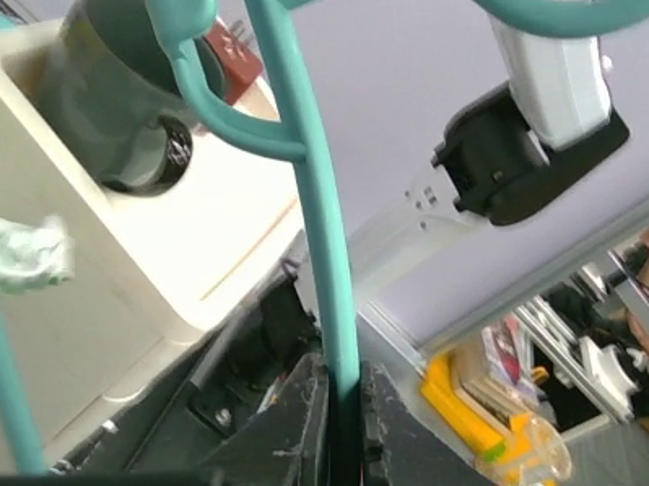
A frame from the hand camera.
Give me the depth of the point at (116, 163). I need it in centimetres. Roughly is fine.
Looks like 36 centimetres.

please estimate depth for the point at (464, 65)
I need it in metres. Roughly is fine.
Around 0.80 metres.

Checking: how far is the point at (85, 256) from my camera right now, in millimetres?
Depth: 357 millimetres.

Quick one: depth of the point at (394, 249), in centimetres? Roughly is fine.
I'd estimate 55 centimetres.

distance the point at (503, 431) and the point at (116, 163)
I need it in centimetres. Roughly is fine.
About 84 centimetres apart.

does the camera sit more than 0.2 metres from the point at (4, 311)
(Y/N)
Y

